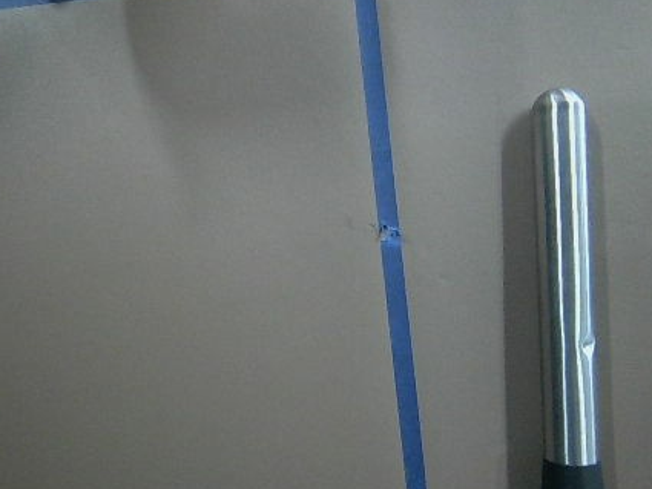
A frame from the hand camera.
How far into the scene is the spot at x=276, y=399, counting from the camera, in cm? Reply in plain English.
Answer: The estimated depth of the spot at x=276, y=399 from the camera is 34.9 cm.
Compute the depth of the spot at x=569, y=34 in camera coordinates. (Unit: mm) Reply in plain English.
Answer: Along the camera's viewing axis, the spot at x=569, y=34 is 354 mm out.
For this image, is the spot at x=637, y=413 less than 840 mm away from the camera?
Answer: Yes
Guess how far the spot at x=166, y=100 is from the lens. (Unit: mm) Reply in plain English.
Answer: In camera coordinates, the spot at x=166, y=100 has a depth of 343 mm.
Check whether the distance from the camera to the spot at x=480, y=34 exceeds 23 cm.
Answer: Yes
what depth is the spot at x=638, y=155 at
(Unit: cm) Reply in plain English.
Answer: The spot at x=638, y=155 appears at a camera distance of 35.7 cm.
